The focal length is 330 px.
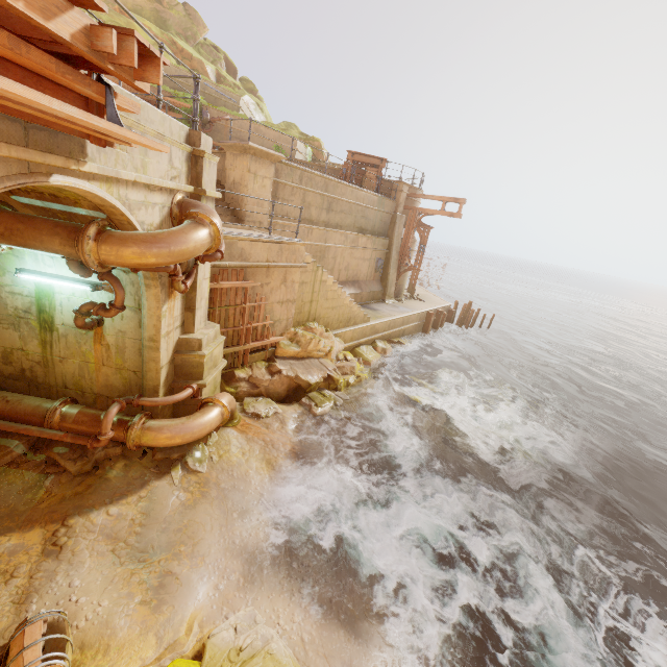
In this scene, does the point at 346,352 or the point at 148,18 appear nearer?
the point at 346,352

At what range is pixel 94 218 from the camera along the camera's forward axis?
16.3 ft

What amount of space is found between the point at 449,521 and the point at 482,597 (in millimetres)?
1673

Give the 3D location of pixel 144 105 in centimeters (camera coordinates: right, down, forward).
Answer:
(-272, -328, 480)

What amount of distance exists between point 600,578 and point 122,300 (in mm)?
11333

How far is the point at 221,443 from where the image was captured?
7.89 m

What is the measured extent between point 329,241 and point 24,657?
48.4ft

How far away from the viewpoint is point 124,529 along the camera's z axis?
5.59 meters

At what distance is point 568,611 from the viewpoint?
665 cm

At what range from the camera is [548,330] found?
1358 inches

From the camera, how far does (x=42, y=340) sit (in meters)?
6.45

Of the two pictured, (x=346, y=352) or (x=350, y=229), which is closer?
(x=346, y=352)

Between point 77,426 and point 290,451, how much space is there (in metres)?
4.51

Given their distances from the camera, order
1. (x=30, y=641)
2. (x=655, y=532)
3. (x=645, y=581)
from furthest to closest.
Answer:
1. (x=655, y=532)
2. (x=645, y=581)
3. (x=30, y=641)

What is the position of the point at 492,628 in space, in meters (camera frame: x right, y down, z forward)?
(2.92, 5.43, 6.13)

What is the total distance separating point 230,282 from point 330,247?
27.1ft

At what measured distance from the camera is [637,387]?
22.0 meters

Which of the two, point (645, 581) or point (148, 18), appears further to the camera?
point (148, 18)

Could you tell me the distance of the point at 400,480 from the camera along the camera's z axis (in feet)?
29.8

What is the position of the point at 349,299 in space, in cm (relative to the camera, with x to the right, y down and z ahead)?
(67, -141, 1387)

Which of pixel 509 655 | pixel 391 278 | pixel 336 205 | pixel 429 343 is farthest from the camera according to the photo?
pixel 429 343

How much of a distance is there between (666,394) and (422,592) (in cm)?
2517

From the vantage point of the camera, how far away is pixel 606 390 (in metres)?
20.3
